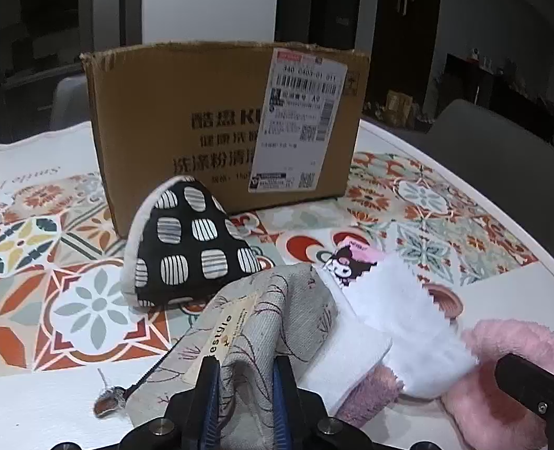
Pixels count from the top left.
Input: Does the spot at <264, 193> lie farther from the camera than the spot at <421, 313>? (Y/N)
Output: Y
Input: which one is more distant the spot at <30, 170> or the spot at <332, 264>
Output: the spot at <30, 170>
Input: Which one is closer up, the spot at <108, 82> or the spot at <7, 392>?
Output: the spot at <7, 392>
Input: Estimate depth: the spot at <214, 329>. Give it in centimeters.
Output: 12.3 centimeters
